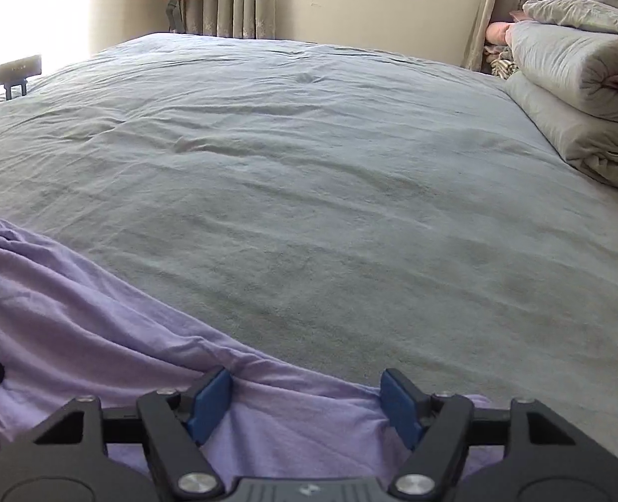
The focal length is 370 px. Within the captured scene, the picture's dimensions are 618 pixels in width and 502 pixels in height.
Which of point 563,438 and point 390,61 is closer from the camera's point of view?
point 563,438

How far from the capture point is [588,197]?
0.35 metres

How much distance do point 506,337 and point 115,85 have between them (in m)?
0.80

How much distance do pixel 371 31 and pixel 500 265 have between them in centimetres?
221.7

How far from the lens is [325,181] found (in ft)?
1.00

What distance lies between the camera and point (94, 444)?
0.06 metres

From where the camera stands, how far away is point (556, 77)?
472 millimetres

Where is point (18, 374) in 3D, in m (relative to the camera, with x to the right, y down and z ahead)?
(-0.140, 0.055, 0.131)

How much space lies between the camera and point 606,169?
404 millimetres

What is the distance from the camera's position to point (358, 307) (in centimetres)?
19.6

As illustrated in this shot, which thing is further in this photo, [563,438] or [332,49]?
[332,49]

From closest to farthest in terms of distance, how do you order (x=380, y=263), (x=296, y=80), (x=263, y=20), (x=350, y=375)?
(x=350, y=375), (x=380, y=263), (x=296, y=80), (x=263, y=20)

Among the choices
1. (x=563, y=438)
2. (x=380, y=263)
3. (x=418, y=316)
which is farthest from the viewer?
(x=380, y=263)

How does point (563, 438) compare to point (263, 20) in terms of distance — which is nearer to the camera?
point (563, 438)

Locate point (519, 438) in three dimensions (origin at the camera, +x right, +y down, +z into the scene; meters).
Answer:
(0.043, 0.037, 0.060)

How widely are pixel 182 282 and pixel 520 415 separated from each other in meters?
0.18

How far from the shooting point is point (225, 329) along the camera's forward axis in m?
0.18

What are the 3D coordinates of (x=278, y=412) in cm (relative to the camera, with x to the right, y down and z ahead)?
(-1.1, 5.8, 12.4)

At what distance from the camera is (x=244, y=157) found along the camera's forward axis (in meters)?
0.34

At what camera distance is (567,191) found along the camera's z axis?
352mm

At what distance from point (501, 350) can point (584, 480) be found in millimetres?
147

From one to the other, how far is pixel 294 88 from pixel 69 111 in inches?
15.24

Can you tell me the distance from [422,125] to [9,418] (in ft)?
1.67
